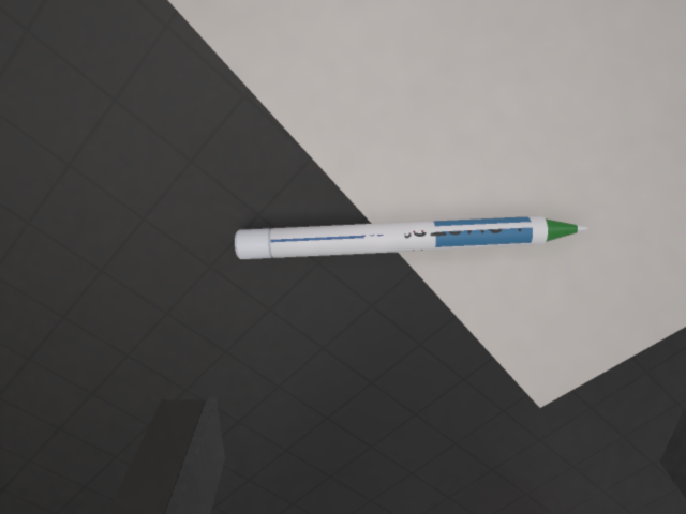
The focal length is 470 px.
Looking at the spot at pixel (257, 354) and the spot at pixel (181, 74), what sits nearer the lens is the spot at pixel (181, 74).
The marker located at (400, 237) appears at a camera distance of 184 millimetres.
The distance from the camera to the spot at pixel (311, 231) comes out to 185 millimetres.
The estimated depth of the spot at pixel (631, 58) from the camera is 166 millimetres.
